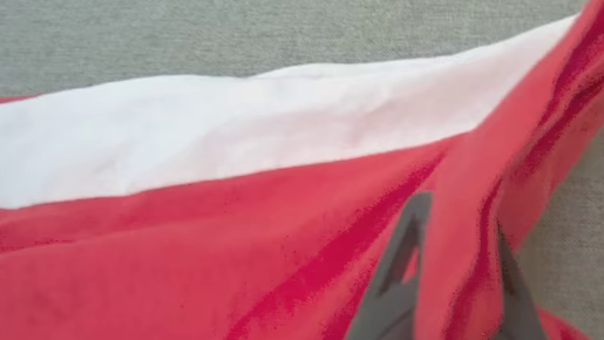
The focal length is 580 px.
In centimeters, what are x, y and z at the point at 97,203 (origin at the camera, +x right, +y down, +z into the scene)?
(-5.8, 1.0, 19.2)

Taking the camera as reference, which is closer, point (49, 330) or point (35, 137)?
point (49, 330)

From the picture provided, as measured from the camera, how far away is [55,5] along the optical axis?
0.290 meters

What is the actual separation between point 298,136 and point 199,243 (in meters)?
0.041

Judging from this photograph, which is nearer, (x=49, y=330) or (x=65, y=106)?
(x=49, y=330)

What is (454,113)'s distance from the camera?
0.165 metres

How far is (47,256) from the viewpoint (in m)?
0.180

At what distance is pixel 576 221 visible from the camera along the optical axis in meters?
0.145

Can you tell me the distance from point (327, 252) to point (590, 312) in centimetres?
6.9

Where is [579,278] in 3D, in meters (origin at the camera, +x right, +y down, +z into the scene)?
(0.071, 0.028, 0.137)

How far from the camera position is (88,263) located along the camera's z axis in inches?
6.87

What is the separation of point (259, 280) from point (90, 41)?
5.99 inches

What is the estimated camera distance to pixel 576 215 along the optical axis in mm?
146

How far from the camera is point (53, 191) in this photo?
7.93 inches

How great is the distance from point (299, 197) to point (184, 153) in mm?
42

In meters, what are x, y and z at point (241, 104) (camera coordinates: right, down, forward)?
(-0.017, -0.020, 0.189)

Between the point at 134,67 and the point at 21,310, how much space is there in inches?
4.04

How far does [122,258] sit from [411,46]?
111mm

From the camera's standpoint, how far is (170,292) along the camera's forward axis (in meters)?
0.163

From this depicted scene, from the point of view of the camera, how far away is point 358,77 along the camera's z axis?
0.589ft
